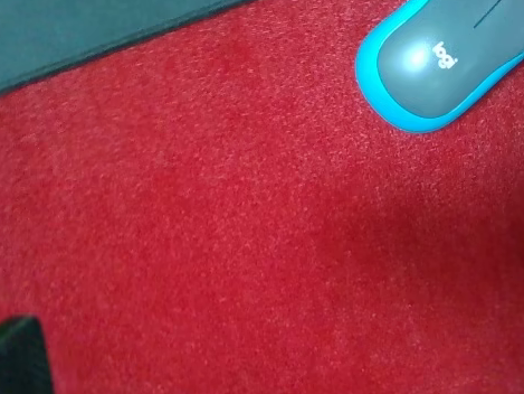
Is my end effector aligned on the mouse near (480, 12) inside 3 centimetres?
no
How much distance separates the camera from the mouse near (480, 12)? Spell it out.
twenty-eight centimetres
